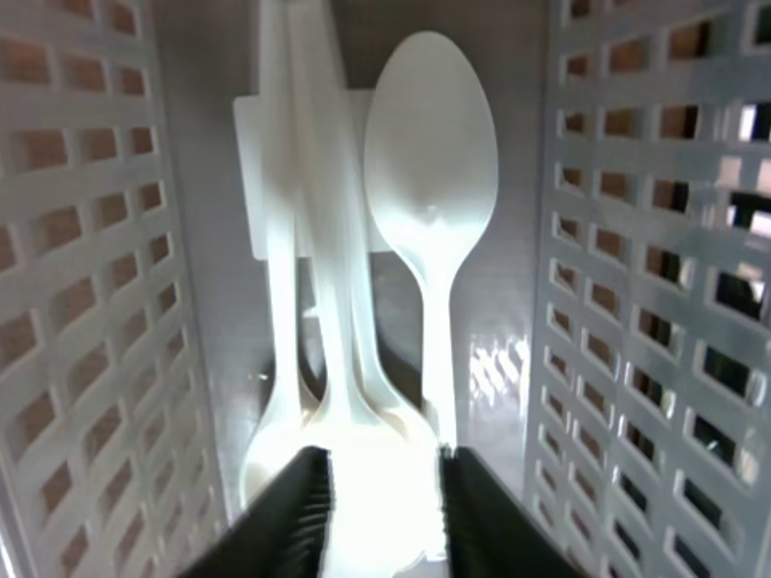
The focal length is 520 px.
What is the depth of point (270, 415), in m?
0.165
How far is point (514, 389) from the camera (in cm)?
17.5
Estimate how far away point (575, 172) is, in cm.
13.9
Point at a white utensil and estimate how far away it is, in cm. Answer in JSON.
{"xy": [431, 143], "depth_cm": 14.3}
